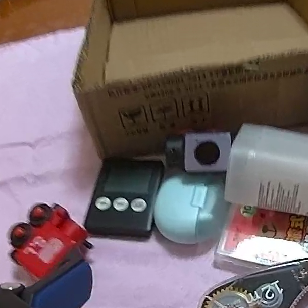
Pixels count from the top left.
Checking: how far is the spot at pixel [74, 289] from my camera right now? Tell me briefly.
Depth: 123 mm.
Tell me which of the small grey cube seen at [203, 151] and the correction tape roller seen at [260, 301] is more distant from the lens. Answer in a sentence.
The more distant is the small grey cube.
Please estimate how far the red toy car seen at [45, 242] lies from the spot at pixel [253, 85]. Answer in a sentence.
They're about 189 mm apart.
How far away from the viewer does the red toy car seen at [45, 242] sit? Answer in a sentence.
It's roughly 243 mm from the lens.
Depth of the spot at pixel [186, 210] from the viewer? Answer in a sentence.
I'd say 250 mm.
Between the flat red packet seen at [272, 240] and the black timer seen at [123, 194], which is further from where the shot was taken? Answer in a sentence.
The farther one is the black timer.
